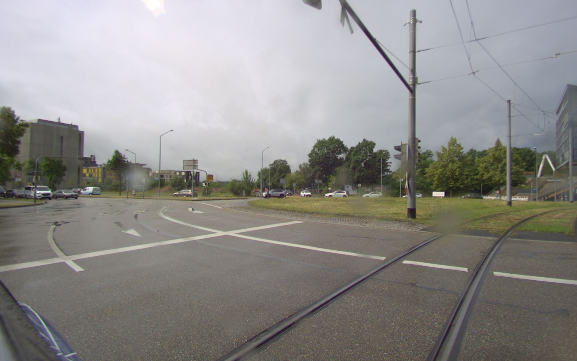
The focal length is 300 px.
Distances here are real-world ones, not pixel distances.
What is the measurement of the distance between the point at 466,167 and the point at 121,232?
70.5 metres

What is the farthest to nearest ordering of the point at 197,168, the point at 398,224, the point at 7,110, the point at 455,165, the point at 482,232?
the point at 455,165
the point at 197,168
the point at 7,110
the point at 398,224
the point at 482,232

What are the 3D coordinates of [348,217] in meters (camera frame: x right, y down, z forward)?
(2.91, 1.68, 13.47)

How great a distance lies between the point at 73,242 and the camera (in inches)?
330

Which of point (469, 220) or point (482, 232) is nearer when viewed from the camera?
point (482, 232)

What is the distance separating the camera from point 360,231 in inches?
406

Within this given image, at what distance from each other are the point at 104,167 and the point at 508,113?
2934 inches

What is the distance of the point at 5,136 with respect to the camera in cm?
2526

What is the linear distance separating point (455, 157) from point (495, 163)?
6983 mm

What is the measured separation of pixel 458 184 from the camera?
62823 mm

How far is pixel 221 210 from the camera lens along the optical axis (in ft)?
70.4

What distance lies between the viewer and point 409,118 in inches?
498

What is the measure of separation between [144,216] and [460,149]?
67027mm

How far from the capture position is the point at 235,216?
16642mm

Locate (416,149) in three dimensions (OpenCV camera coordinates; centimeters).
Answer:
(567, -125, 1278)

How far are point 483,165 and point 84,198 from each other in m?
79.6

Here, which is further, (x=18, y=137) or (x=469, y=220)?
(x=18, y=137)

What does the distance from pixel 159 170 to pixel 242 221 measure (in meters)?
37.3

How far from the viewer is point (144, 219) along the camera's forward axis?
589 inches

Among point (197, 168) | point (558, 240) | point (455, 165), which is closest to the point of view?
point (558, 240)

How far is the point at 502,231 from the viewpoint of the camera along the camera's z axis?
32.1 feet

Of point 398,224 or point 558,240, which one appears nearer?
point 558,240

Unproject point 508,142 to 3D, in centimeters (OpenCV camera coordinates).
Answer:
(1855, -299, 2473)
